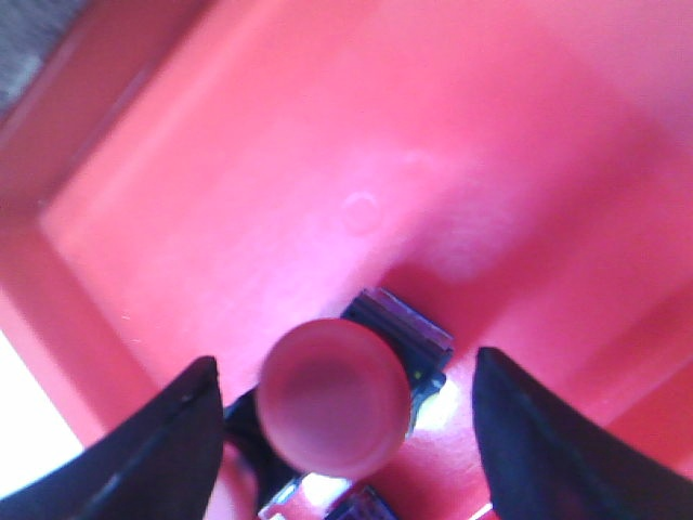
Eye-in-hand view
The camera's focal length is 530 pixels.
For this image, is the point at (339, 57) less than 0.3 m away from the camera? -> Yes
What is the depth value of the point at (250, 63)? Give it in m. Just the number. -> 0.210
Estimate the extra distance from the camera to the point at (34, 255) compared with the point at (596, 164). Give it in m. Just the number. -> 0.054
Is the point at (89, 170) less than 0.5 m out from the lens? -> Yes
